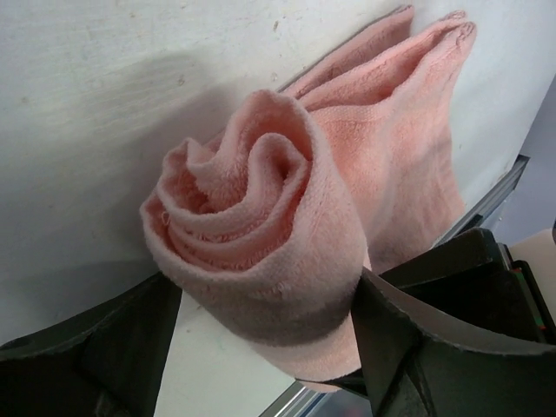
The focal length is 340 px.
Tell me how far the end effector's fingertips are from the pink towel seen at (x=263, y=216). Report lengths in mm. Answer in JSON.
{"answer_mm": 58}
